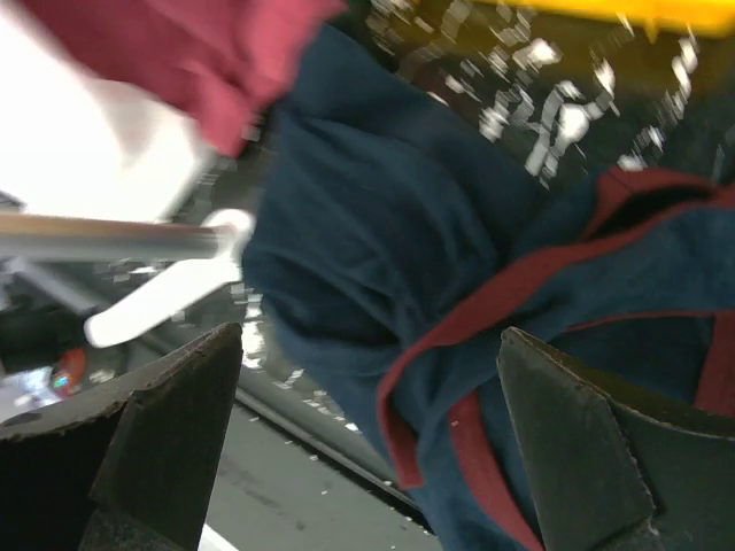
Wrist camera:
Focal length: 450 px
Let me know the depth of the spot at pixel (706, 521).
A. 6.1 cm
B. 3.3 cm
A. 6.1 cm
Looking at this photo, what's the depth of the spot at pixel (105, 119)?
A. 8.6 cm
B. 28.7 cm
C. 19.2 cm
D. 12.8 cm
B. 28.7 cm
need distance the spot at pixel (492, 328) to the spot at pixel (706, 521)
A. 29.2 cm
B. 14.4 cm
B. 14.4 cm
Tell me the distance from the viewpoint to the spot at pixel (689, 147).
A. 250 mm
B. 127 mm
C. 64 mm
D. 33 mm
A. 250 mm
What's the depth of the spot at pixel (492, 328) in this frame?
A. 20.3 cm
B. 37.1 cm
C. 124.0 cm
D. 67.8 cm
A. 20.3 cm
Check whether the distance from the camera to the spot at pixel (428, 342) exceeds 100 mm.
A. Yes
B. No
A. Yes
